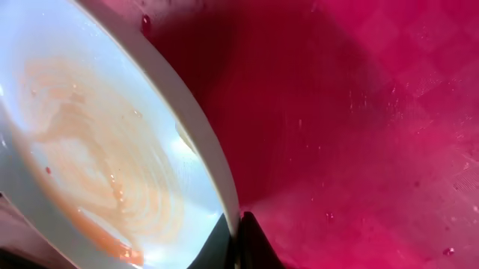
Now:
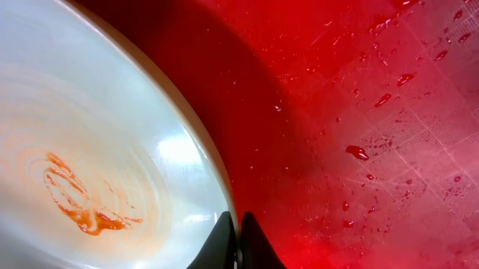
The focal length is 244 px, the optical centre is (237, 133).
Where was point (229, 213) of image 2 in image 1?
on the gripper
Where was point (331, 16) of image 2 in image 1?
out of view
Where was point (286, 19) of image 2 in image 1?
out of view
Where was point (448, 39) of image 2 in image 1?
out of view
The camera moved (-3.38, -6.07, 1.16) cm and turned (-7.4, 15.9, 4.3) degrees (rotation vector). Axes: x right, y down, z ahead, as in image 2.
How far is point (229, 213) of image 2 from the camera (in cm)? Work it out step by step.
In image 1: it moves with the camera, so can't triangulate
Estimated depth: about 8.8 cm
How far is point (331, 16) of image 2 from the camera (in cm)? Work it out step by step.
In image 1: out of view, so can't triangulate
Estimated depth: about 7.3 cm
